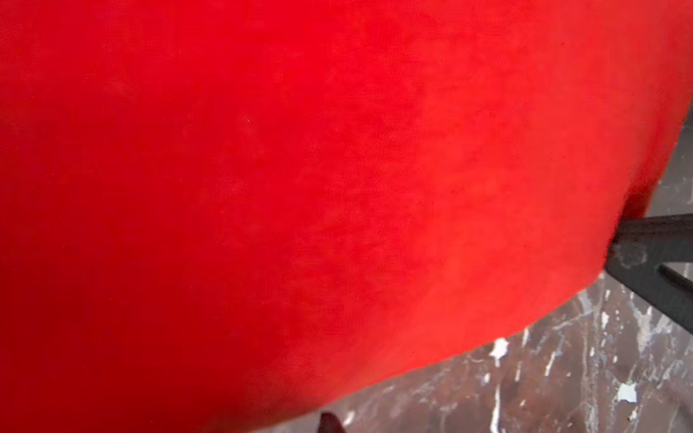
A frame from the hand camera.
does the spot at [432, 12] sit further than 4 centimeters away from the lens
Yes.
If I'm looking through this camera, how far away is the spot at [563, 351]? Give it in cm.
Approximately 20.7 centimeters.
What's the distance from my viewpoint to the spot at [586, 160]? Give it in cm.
Approximately 14.8 centimeters.
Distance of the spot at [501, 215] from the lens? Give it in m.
Approximately 0.127 meters.
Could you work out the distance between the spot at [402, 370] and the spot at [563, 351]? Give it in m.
Approximately 0.111 meters.
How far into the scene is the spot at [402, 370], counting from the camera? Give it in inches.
Approximately 4.9 inches.
